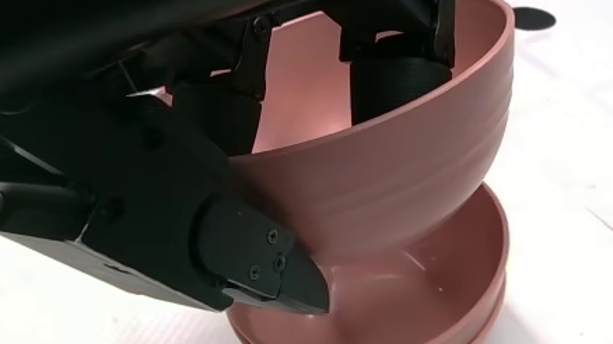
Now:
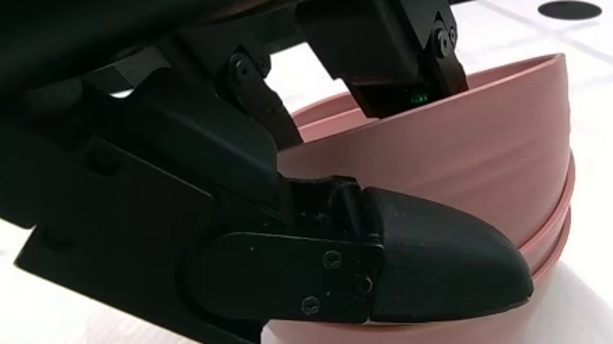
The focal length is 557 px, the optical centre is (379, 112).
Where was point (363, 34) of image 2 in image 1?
moved
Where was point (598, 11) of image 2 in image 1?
[552, 21]
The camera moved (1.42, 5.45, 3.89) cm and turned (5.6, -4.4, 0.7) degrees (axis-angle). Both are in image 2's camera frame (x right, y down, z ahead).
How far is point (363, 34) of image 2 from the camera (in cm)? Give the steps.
In image 1: it moved, so can't triangulate
Depth by eye ≈ 12.4 cm
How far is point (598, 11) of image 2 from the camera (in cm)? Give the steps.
In image 1: (552, 21)
Lens distortion: small
Without the rotation = (552, 21) rotated by (-5.6, 4.4, -0.7) degrees = (597, 72)
Shift in y = 72 - 11 = 61 px
Pixels from centre = 72 - 112 = -40 px
Depth = (focal length · move down - pixels from centre · move ahead) / shift = (557 · 5.45 - (-40) · 3.89) / 61 = (3035.65 - (-155.6)) / 61 = 3191.25 / 61 = 52.3 cm
